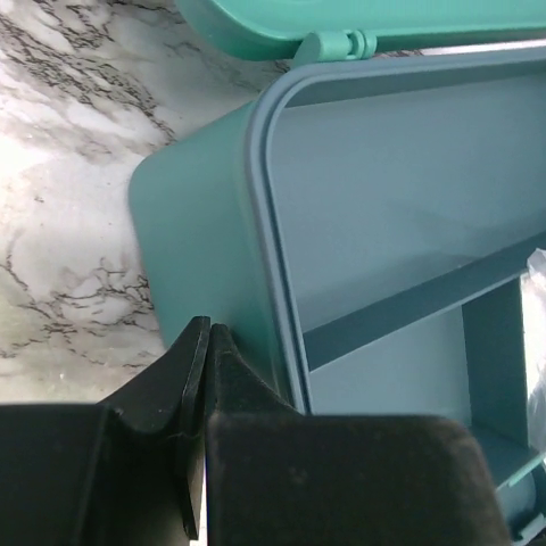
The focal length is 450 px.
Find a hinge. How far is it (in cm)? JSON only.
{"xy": [330, 46], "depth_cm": 12.5}
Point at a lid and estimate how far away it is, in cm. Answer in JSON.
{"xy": [259, 29], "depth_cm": 12.9}
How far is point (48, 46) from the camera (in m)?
0.196
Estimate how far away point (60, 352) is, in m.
0.211
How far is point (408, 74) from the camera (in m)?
0.130
